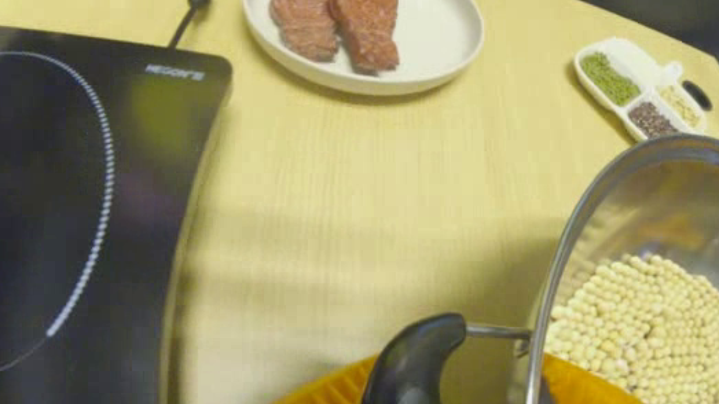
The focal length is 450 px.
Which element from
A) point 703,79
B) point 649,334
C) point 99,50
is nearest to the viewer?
point 649,334

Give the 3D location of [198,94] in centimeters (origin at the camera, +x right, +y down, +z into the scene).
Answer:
(-9.2, -6.4, 22.8)

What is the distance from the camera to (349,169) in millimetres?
286

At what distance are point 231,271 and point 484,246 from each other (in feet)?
0.519

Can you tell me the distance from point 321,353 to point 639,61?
1.685 feet

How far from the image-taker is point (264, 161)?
0.275 meters

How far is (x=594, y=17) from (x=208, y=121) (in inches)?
21.51

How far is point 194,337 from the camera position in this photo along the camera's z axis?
0.688 feet

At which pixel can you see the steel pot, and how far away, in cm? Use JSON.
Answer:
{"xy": [703, 292], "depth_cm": 19.9}

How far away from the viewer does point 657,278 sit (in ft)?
0.653

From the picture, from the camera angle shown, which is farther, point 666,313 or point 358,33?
point 358,33

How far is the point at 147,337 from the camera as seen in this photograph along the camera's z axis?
0.164 m

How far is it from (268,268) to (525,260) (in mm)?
165

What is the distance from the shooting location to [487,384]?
22.7 cm

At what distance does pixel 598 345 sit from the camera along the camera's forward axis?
17.6cm

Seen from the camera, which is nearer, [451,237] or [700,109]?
[451,237]

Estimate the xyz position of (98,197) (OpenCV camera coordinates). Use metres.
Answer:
(-0.128, 0.002, 0.186)

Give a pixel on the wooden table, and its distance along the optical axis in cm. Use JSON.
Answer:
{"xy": [352, 210], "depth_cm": 27.1}

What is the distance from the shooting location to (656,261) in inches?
7.96
